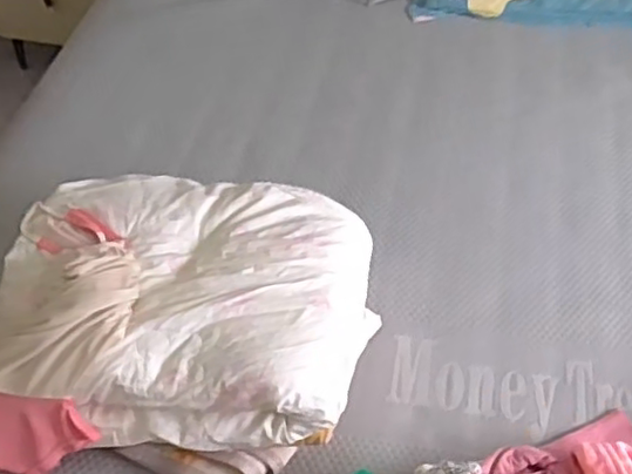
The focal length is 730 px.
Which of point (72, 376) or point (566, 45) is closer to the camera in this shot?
point (72, 376)

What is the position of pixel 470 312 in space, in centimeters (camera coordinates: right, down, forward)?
(24.4, 12.0, 111.8)

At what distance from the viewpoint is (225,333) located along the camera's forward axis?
0.903 metres

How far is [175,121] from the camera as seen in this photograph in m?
1.466

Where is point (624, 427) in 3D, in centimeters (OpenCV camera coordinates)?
(42.7, 26.4, 94.6)

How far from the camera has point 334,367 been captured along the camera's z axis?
3.008 ft

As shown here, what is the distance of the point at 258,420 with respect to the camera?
0.884 m

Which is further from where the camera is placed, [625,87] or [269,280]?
[625,87]

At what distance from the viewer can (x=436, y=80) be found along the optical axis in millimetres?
1481

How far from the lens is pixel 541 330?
42.31 inches

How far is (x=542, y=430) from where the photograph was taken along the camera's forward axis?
98.2 cm

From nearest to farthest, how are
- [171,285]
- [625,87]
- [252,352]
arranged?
[252,352] → [171,285] → [625,87]

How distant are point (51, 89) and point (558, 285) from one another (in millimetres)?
1054

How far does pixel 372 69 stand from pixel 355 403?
75.0 cm

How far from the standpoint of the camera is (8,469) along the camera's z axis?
0.966 metres

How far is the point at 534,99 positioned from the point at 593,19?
291 millimetres

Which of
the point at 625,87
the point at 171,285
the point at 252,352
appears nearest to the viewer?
the point at 252,352

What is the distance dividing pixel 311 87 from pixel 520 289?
614 millimetres

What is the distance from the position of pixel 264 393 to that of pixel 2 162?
795mm

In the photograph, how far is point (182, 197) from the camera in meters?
1.100

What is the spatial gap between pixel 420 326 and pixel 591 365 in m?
0.264

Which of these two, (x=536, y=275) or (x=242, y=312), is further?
(x=536, y=275)

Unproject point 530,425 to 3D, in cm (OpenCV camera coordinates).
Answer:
(30.5, 26.8, 98.7)
